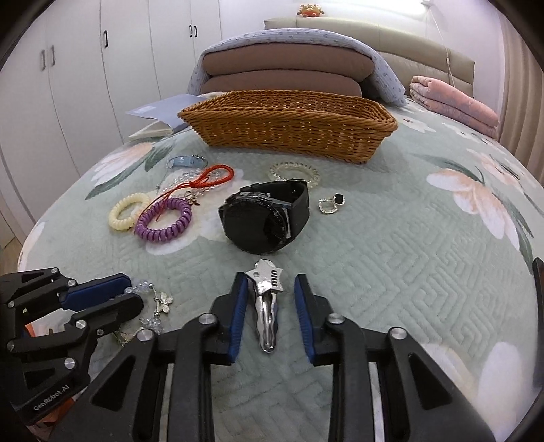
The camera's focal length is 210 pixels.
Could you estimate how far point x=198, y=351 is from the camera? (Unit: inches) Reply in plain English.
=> The camera is separated from point x=198, y=351 by 2.3 in.
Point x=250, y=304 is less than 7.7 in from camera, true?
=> yes
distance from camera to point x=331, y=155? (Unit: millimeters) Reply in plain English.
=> Point x=331, y=155 sits 238 mm from the camera.
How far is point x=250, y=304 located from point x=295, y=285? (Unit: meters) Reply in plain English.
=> Point x=295, y=285 lies at a distance from point x=250, y=304 of about 0.029 m.
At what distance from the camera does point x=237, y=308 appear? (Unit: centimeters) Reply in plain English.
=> From the lens, point x=237, y=308 is about 8.8 cm away.
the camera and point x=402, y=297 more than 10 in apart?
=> no
